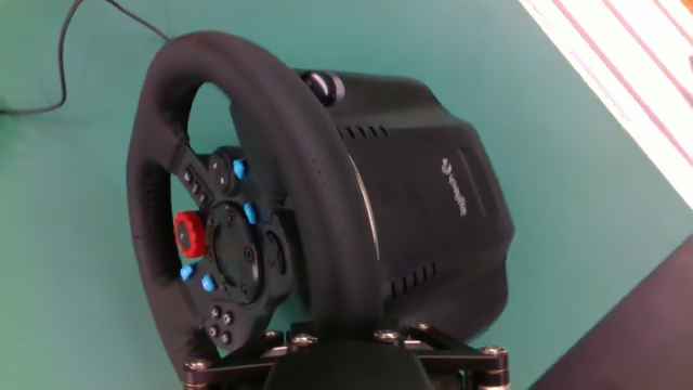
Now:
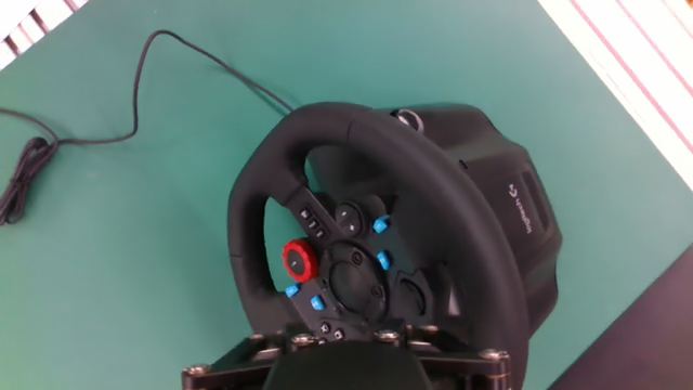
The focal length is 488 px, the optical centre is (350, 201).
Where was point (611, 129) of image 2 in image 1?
[581, 115]
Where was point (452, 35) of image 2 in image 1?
[406, 10]
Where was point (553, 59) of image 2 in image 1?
[517, 37]
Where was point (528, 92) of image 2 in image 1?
[489, 73]
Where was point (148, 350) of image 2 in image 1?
[59, 338]
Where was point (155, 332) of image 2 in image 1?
[68, 318]
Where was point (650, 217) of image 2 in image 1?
[626, 215]
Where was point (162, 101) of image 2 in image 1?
[97, 71]
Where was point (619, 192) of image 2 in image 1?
[590, 186]
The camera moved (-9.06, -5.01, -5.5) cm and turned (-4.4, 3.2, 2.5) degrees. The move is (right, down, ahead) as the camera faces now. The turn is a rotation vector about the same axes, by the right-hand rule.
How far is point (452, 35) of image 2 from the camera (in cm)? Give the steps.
Same point in image 1: (406, 10)
Lens distortion: small
With the camera's turn undone = (406, 10) rotated by (4.4, -3.2, -2.5) degrees = (371, -35)
Shift in x = 371 − 452 = -81 px
Pixels from centre = 371 − 350 = 21 px
Depth = (focal length × move right − pixels from centre × move ahead) / shift = (488 × (-9.06) − 21 × (-5.5)) / (-81) = (-4421.28 − (-115.5)) / (-81) = -4305.78 / (-81) = 53.2 cm
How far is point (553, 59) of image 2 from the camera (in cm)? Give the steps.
Same point in image 1: (517, 37)
Lens distortion: small
With the camera's turn undone = (517, 37) rotated by (4.4, -3.2, -2.5) degrees = (483, -9)
Shift in x = 483 − 553 = -70 px
Pixels from centre = 483 − 350 = 133 px
Depth = (focal length × move right − pixels from centre × move ahead) / shift = (488 × (-9.06) − 133 × (-5.5)) / (-70) = (-4421.28 − (-731.5)) / (-70) = -3689.78 / (-70) = 52.7 cm
